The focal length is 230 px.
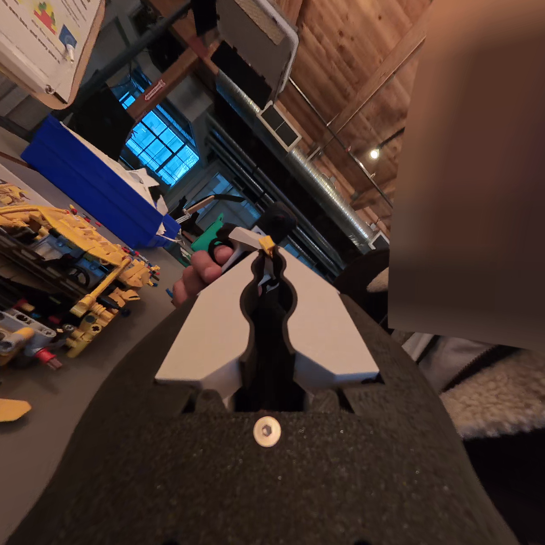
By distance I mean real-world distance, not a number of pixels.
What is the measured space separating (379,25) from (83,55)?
3.080 m

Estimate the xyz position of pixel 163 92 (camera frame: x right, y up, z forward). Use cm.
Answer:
(-181.6, 301.0, 381.5)

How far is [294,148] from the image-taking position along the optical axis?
3564 mm

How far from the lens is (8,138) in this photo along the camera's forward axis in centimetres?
48.8

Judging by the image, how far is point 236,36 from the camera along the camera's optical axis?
0.714 meters

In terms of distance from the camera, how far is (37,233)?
0.196 metres

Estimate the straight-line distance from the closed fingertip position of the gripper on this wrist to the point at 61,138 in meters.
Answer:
0.575

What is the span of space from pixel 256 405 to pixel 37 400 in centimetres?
21.4

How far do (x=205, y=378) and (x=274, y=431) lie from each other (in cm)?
2.4

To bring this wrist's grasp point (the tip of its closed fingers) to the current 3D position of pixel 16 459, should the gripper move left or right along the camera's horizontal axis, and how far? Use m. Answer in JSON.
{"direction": "left", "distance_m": 0.121}

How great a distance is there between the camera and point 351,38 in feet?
8.206

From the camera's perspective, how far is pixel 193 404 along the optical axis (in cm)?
6.0

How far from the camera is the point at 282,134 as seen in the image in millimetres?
3451

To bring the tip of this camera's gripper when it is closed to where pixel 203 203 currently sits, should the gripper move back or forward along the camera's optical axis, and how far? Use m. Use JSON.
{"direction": "forward", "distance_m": 1.421}

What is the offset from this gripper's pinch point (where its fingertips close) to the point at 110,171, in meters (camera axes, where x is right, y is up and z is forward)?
(-0.337, 0.196, 0.323)

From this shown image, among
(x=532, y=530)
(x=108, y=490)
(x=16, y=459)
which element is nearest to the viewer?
(x=108, y=490)

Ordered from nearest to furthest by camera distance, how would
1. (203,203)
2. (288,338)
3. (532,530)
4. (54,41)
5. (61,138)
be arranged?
(288,338)
(532,530)
(54,41)
(61,138)
(203,203)

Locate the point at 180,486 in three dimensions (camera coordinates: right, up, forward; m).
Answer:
(-0.017, -0.039, 0.042)

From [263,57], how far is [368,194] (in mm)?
3788

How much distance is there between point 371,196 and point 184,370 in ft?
14.199

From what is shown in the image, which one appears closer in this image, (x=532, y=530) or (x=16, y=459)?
(x=16, y=459)

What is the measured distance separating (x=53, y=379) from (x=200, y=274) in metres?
0.124

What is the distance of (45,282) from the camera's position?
15.3cm

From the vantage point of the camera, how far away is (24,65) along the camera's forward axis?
0.963ft

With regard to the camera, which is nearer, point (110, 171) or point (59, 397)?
point (59, 397)

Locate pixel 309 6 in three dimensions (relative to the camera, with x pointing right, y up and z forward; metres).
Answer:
(0.414, 2.953, 2.537)

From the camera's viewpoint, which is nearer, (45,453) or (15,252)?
(45,453)
